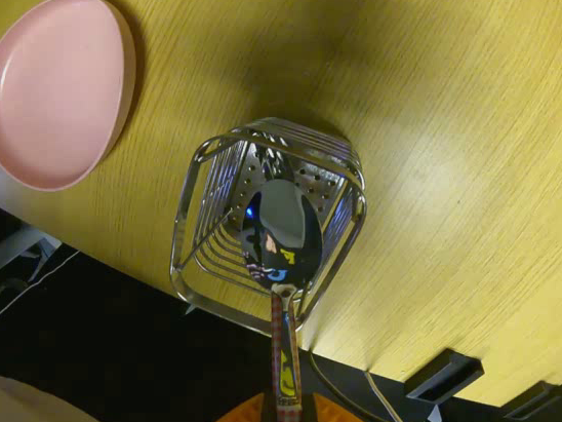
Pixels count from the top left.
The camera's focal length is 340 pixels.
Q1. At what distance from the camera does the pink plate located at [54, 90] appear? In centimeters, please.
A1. 23.1 cm

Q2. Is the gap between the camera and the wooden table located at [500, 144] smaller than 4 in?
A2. No

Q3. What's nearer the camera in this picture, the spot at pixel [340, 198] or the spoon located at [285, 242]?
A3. The spoon located at [285, 242]

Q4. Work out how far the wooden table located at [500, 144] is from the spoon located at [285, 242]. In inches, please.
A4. 6.6 in

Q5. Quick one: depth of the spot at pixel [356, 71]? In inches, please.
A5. 7.7 in

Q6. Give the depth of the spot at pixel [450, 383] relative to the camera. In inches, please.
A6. 10.5 in

